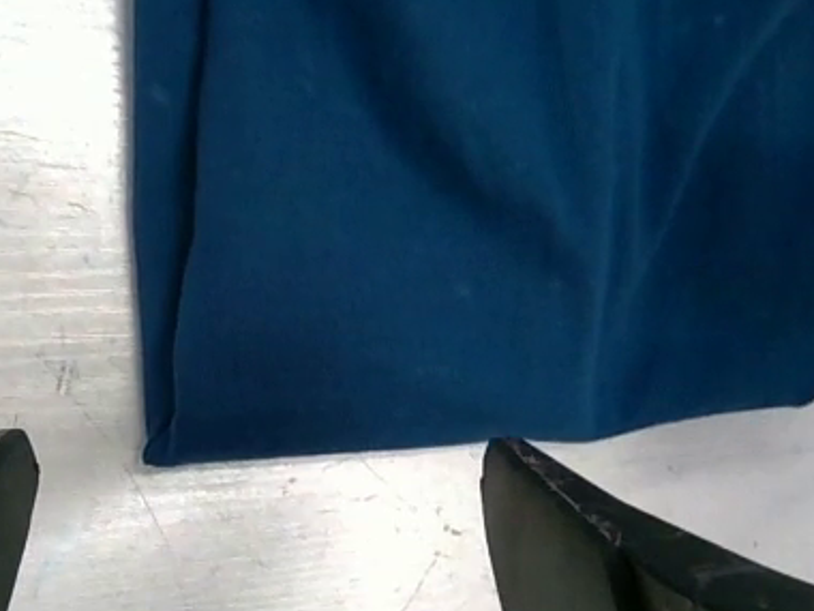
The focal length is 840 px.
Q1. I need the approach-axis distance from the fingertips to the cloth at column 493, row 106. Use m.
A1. About 0.076 m, forward only.

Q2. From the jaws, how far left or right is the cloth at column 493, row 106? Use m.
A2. Roughly 0.050 m to the right for the cloth at column 493, row 106.

